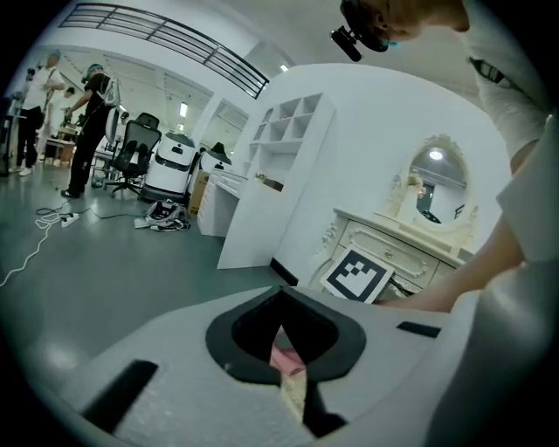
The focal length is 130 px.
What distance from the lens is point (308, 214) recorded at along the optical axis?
117.2cm

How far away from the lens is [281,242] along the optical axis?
1322mm

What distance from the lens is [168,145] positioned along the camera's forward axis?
133.6 centimetres

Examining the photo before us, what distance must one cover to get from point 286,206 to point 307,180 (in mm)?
340

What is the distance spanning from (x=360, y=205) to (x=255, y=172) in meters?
1.25

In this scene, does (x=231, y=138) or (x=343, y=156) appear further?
(x=231, y=138)

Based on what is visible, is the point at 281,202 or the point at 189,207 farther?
the point at 189,207

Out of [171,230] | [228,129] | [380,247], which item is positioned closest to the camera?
[380,247]

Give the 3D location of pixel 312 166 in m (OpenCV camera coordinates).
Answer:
(0.325, -0.538, 1.211)

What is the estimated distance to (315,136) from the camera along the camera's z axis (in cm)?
109.8

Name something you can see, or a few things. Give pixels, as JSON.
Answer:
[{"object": "cloth", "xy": [286, 358]}]

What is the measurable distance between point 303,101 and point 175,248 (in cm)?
194.4

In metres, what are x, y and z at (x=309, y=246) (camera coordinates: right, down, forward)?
(0.265, 0.221, 1.109)

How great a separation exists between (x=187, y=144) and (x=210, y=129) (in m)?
3.62

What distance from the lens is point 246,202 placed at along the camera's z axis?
91.5 centimetres

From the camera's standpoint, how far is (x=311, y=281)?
60.7cm

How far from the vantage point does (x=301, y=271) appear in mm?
1116

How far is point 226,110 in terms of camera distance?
258.0 cm
